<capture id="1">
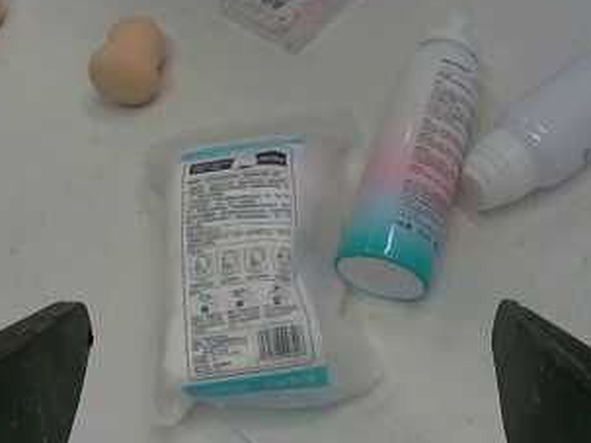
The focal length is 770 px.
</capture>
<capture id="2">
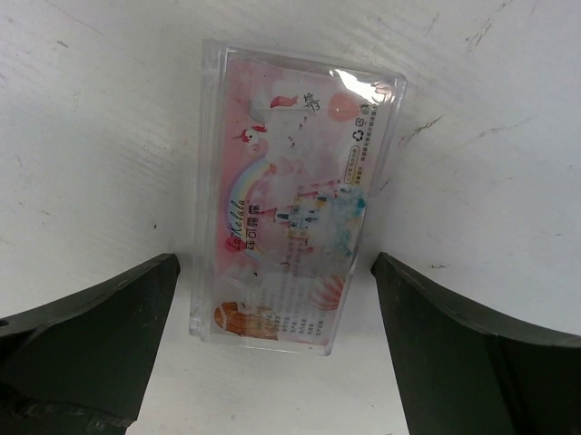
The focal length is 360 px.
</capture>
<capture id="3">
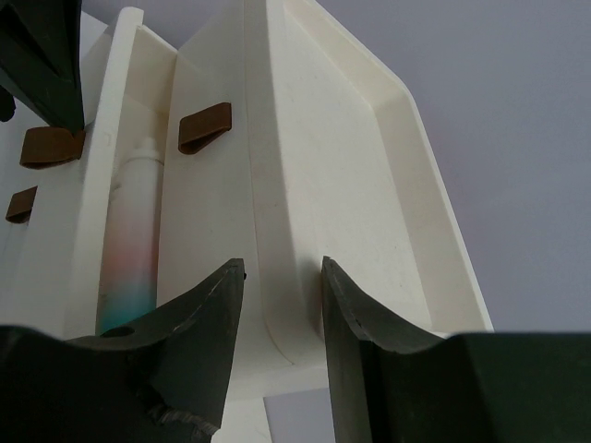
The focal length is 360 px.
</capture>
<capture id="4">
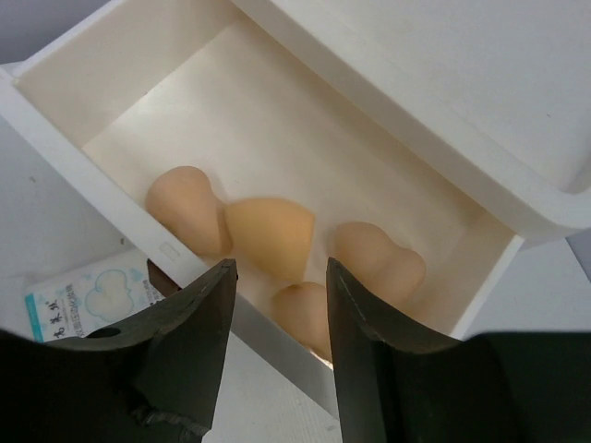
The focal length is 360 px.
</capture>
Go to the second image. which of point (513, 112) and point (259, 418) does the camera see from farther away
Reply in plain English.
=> Of point (513, 112) and point (259, 418), the more remote from the camera is point (259, 418).
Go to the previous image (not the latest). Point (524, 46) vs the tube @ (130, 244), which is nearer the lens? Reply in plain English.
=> Between the tube @ (130, 244) and point (524, 46), the nearer to the camera turns out to be the tube @ (130, 244).
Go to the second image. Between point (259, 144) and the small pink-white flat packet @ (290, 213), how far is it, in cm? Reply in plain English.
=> The Euclidean distance from the small pink-white flat packet @ (290, 213) to point (259, 144) measures 2.6cm.
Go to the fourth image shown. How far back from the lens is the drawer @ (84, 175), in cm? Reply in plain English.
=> The scene depth at the drawer @ (84, 175) is 16.1cm.
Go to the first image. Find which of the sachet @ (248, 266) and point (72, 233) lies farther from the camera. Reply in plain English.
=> In terms of distance to the camera, between the sachet @ (248, 266) and point (72, 233) the larger belongs to point (72, 233).
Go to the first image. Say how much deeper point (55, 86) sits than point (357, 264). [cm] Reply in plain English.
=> From the viewpoint, point (55, 86) is farther than point (357, 264) by approximately 13.3cm.
